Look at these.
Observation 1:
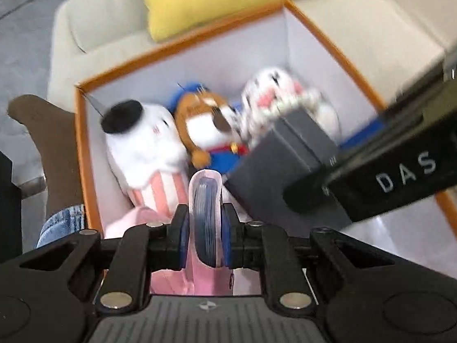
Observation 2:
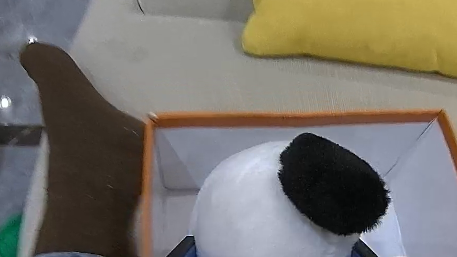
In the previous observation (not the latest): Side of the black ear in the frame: left.
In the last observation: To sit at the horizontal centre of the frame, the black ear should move left.
